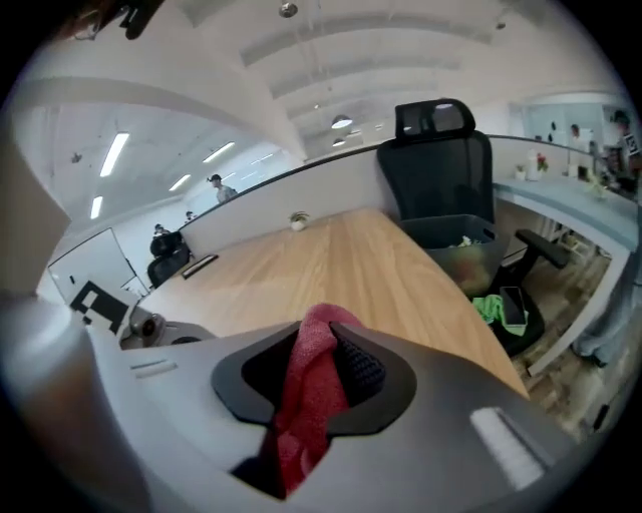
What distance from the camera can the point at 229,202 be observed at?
2.398 feet

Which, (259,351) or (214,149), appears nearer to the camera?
(259,351)

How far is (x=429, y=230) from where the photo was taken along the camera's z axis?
54.4 cm

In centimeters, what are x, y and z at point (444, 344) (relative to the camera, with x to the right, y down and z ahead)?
(13.0, 9.7, 11.5)

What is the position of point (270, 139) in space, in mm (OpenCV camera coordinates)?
(-1099, -2499, 2848)

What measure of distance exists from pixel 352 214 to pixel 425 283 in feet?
1.535

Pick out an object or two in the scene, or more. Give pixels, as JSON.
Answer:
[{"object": "cloth", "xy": [306, 402]}]

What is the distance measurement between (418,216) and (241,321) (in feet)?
2.288

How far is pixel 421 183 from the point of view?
519 millimetres

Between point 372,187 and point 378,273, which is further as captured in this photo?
point 372,187

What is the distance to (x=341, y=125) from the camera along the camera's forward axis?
3.121 m

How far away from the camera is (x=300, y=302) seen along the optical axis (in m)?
0.252

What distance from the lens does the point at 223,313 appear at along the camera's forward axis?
284 millimetres

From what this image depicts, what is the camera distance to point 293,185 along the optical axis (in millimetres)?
669

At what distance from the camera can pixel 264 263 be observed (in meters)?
0.455

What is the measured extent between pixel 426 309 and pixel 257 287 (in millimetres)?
337

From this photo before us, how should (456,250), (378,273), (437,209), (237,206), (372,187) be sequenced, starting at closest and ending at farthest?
(378,273), (456,250), (437,209), (372,187), (237,206)

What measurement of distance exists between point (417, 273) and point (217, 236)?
3.289 ft
